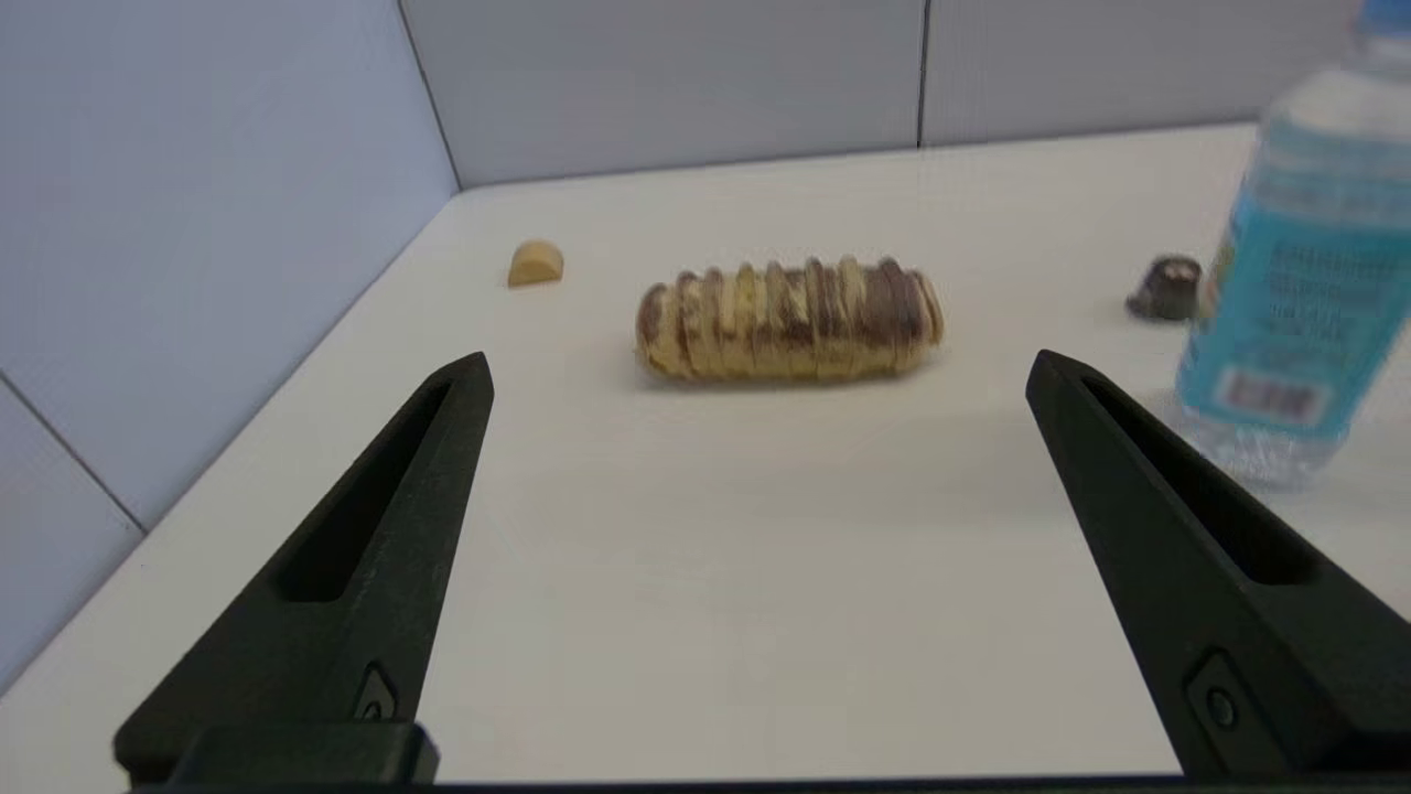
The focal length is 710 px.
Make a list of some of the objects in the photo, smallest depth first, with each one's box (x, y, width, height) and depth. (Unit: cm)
1. clear plastic water bottle: [1177, 0, 234, 485], 22.8 cm
2. brown ridged cylindrical object: [636, 257, 308, 123], 34.1 cm
3. small dark brown object: [1125, 255, 77, 66], 35.4 cm
4. small tan wooden block: [508, 240, 55, 47], 47.2 cm

